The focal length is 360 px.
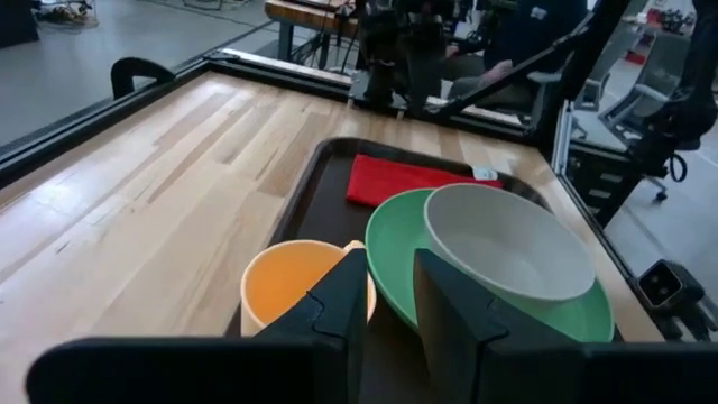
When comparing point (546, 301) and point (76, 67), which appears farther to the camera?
point (76, 67)

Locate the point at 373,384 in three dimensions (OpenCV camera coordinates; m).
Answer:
(0.009, 0.140, 0.283)

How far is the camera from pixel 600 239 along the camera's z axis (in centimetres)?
52.7

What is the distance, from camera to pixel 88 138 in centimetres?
47.2

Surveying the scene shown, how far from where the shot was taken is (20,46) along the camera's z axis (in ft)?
8.845

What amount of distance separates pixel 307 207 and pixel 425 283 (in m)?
0.359

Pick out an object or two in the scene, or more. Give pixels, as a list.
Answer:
- cup (294, 294)

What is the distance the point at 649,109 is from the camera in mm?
2655

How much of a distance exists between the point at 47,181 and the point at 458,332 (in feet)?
1.606

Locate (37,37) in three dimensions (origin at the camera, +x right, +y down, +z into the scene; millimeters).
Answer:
(-2549, -1320, 2832)

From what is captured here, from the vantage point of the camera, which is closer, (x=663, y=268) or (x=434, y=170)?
(x=663, y=268)

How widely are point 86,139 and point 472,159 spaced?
59.7cm

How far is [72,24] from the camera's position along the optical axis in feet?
10.795

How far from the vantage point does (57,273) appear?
1.010 ft

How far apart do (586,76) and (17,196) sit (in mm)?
873

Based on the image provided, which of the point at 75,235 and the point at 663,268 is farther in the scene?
the point at 663,268

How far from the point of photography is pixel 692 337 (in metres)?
0.377

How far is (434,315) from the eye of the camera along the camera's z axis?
90 millimetres
